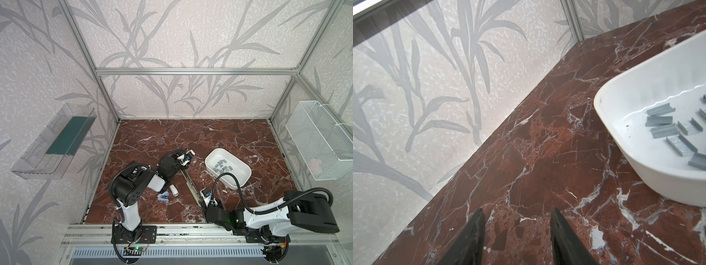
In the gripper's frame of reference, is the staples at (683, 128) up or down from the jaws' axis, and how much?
1.1cm up

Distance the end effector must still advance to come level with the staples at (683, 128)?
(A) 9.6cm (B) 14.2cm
A

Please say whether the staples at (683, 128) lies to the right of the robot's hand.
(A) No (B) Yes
B

